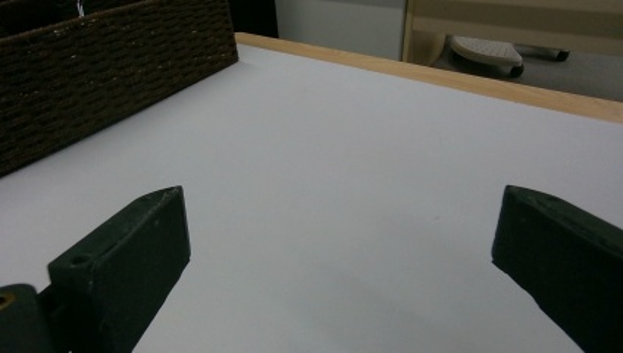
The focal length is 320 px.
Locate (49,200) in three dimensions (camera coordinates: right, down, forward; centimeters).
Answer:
(-26.1, 2.5, 31.5)

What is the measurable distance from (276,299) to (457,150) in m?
0.228

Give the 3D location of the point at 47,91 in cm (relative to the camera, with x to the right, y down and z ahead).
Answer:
(-29.2, -9.3, 35.1)

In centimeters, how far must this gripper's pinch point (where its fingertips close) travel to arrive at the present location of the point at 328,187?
18.5

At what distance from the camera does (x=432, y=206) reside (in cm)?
27.0

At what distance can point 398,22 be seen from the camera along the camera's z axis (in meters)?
1.407

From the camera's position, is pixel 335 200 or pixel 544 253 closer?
pixel 544 253

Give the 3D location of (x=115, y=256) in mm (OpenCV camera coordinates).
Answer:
(-38, 16, 62)

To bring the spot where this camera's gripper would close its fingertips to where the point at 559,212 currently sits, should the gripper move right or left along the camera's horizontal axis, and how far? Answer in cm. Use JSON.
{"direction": "right", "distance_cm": 4.8}

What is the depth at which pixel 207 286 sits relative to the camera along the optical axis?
0.231 meters

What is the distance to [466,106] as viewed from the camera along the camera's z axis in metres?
0.380

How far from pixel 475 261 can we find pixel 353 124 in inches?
7.91

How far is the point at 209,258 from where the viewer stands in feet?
0.817

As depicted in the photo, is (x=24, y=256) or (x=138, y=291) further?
(x=24, y=256)

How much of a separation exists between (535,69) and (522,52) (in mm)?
214

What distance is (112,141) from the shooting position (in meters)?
0.388

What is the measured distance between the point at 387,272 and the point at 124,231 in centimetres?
19.5

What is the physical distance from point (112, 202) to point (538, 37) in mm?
1457

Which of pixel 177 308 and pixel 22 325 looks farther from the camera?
pixel 177 308

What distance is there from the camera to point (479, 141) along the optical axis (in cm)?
32.8

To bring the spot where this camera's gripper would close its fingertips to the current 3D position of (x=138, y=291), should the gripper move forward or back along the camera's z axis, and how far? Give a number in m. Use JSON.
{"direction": "back", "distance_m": 0.044}

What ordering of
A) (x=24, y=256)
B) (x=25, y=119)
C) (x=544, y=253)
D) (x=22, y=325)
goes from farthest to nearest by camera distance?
(x=25, y=119) > (x=24, y=256) > (x=544, y=253) > (x=22, y=325)

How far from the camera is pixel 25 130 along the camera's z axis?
0.348 m

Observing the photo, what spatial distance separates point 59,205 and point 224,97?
233mm

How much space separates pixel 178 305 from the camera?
0.724 ft

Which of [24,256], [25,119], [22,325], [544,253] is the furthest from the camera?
[25,119]

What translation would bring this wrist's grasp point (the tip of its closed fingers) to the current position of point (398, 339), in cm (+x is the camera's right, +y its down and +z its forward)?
(4.4, 9.2, 8.0)
